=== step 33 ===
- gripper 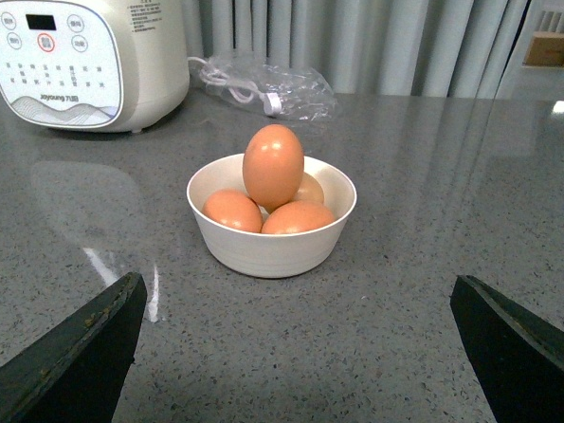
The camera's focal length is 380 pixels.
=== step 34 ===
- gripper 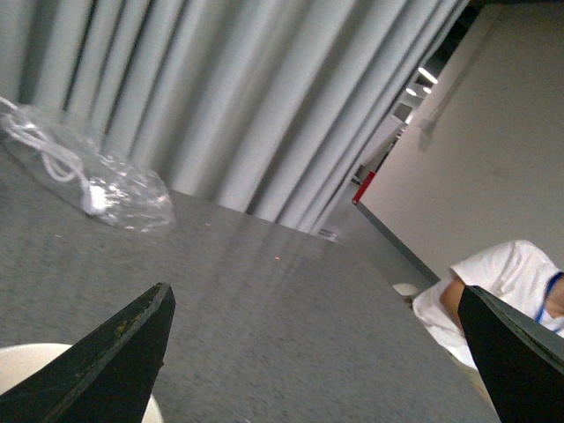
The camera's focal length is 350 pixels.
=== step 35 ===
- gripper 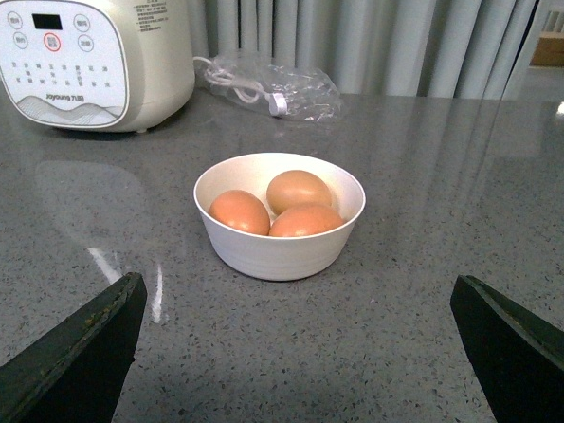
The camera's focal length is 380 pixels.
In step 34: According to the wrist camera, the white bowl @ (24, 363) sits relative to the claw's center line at 9.7 cm down.
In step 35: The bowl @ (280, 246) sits 12.2 cm from the gripper's fingertips.
